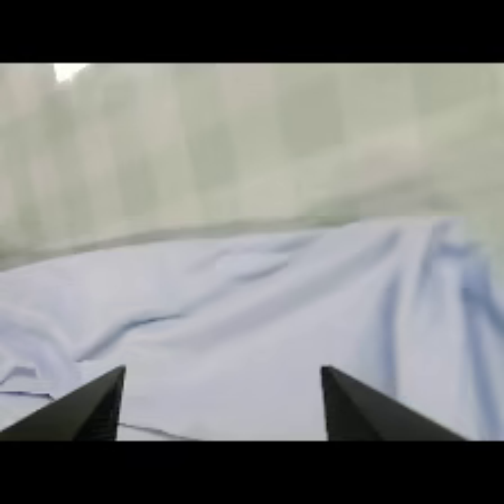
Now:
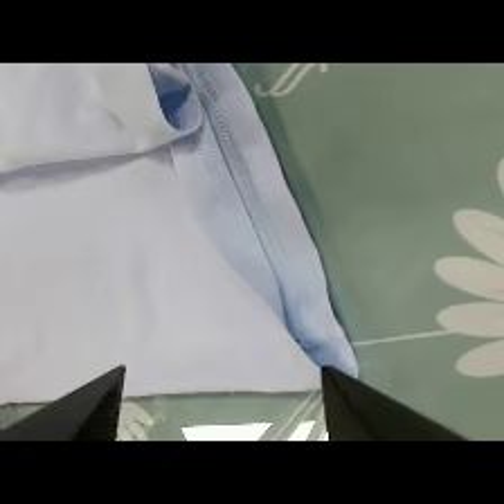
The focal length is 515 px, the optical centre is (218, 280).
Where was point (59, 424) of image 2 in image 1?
on the gripper
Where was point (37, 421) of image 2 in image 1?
on the gripper
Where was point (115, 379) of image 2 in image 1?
on the gripper
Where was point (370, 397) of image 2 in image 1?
on the gripper
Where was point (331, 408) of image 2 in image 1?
on the gripper
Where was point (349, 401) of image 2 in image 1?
on the gripper
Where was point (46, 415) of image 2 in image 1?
on the gripper
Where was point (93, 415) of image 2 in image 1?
on the gripper
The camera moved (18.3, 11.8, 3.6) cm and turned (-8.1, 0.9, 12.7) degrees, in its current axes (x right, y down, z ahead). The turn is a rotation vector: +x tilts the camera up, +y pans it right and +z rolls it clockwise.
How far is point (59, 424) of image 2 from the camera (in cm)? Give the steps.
Same point in image 1: it moves with the camera, so can't triangulate
Depth by eye ≈ 14.0 cm
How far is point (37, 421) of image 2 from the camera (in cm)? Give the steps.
Same point in image 1: it moves with the camera, so can't triangulate
Depth by eye ≈ 14.1 cm
